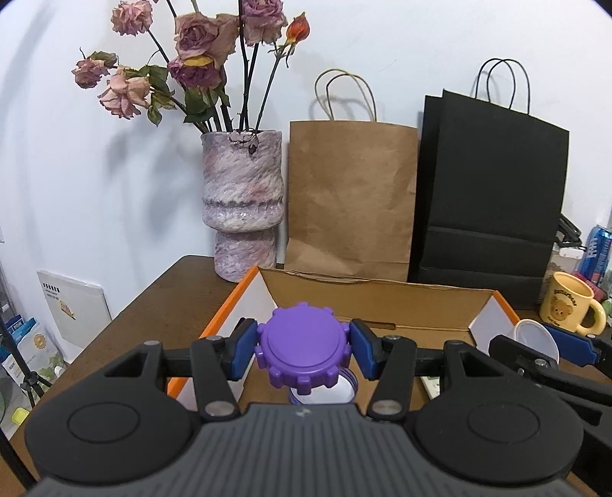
The spot at x=539, y=307 and the spot at x=267, y=187: distance, in m?
A string stretched from the spot at x=539, y=307 to the spot at x=267, y=187 would measure 0.535 meters.
For this photo, is the spot at x=381, y=242 or the spot at x=495, y=407 closer to the camera?
For the spot at x=381, y=242 versus the spot at x=495, y=407, closer to the camera is the spot at x=495, y=407.
What distance separates the spot at x=539, y=307 from the camera, in m?
The z-distance from the camera to the spot at x=539, y=307 is 0.395 meters.
please estimate depth for the spot at x=410, y=116
In m, please.
Relative to the camera, the spot at x=410, y=116 sits at a depth of 0.425 meters.
How far is the spot at x=381, y=242 from the spot at x=425, y=78, in m?
The actual distance between the spot at x=381, y=242 and the spot at x=425, y=78 is close to 0.303 meters.
What is the distance between the spot at x=410, y=116 and the spot at x=230, y=60, measured point to point, in m?
The real-world distance between the spot at x=410, y=116 and the spot at x=230, y=60 is approximately 0.337 meters.
